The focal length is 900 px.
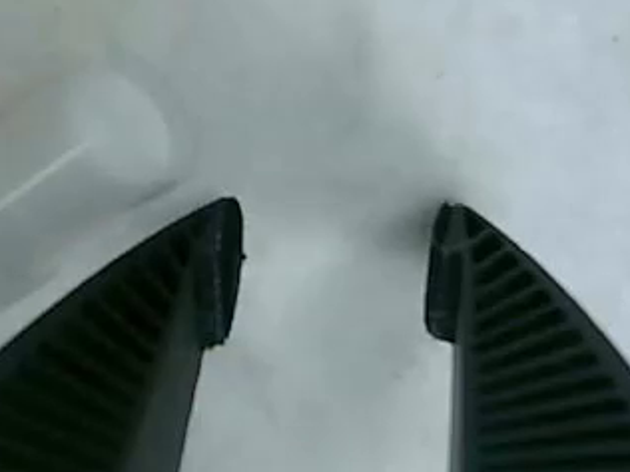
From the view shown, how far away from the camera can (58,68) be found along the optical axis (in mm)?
127

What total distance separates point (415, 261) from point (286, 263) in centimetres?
2.0

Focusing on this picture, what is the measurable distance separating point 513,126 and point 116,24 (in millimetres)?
59

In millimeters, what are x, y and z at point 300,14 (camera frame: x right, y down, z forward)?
(-2, -31, 122)

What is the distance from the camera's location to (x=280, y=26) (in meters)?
0.12

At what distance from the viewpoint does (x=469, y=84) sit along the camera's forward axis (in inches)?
4.98

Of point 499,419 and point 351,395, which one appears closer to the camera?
point 499,419

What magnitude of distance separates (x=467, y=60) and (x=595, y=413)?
0.175ft

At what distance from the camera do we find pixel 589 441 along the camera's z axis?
3.53 inches

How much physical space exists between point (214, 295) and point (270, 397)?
0.04 metres

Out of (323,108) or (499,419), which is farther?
(323,108)

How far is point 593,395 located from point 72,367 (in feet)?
0.18

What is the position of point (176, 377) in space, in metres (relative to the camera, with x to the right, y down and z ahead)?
(-0.017, 0.017, 0.113)

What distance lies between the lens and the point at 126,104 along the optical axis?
5.02 inches

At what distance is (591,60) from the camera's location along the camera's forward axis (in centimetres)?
12.4

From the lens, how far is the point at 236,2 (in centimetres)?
12.2

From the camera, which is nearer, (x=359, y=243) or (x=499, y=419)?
(x=499, y=419)

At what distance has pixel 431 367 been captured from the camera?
15.0cm

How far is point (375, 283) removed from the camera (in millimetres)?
143

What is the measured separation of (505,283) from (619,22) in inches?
1.61

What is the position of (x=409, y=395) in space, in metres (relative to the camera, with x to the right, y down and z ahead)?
(0.016, 0.026, 0.153)
